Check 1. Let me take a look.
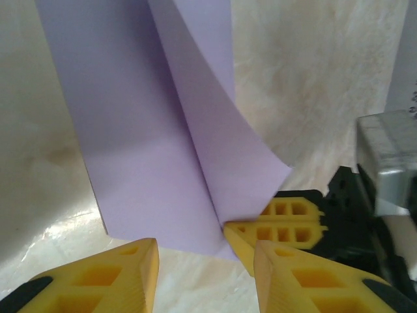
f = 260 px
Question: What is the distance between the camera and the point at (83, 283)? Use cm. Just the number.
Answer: 6.9

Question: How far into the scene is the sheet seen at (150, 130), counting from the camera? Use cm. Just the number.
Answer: 12.2

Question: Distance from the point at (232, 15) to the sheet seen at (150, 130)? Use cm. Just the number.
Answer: 8.3

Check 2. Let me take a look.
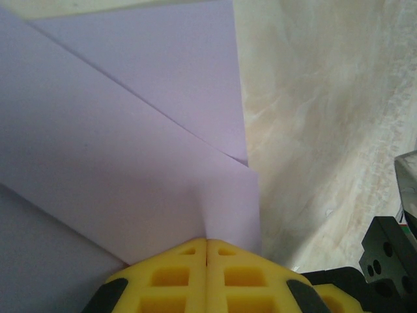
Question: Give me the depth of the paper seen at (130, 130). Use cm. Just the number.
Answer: 6.4

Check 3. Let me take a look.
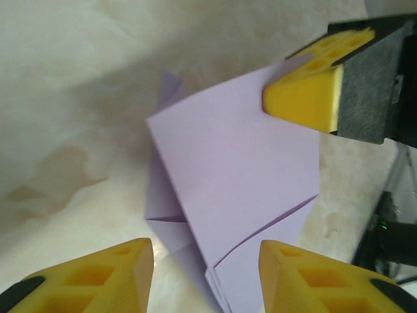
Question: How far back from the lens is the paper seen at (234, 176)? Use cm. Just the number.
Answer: 14.5

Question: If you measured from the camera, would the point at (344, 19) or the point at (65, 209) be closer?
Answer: point at (65, 209)

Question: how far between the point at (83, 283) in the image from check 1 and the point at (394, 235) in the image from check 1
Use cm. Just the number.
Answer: 15.4

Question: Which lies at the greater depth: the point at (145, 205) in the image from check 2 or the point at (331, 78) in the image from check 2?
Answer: point at (331, 78) in the image from check 2

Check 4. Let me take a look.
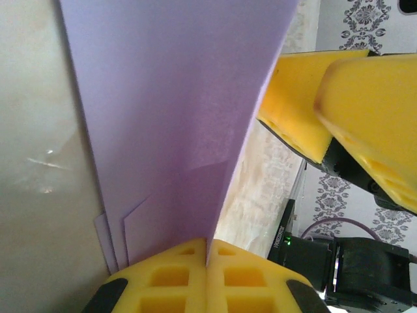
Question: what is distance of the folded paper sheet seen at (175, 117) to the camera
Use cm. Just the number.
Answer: 7.4

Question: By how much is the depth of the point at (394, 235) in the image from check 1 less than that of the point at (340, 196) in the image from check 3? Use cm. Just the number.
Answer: 20.1

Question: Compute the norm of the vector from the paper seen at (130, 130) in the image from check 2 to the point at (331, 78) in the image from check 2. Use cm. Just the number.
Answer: 12.6

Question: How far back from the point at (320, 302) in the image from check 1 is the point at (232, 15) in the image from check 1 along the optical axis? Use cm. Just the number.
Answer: 8.6

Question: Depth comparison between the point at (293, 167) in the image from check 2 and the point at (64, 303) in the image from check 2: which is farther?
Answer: point at (293, 167) in the image from check 2

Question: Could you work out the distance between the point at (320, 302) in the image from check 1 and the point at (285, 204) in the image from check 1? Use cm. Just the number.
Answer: 12.1

